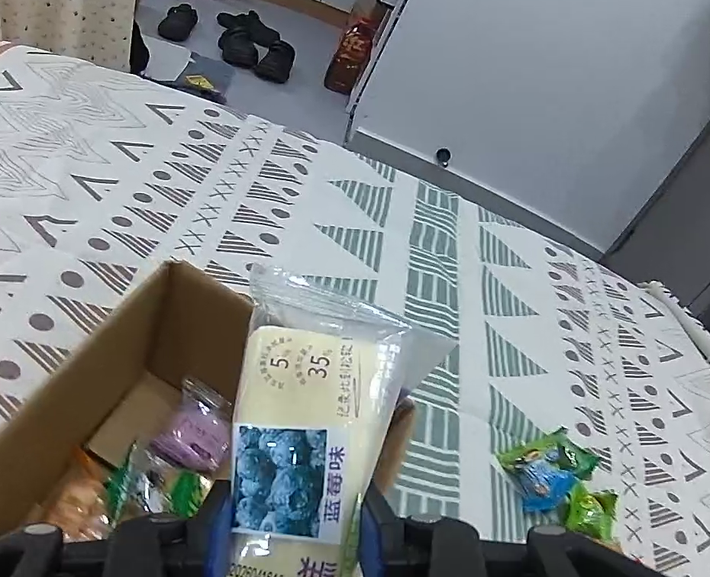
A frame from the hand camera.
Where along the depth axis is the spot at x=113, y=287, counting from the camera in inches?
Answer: 15.0
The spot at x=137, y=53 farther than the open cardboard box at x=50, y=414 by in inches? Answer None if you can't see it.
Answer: 49.3
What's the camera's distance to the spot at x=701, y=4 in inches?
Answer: 47.1
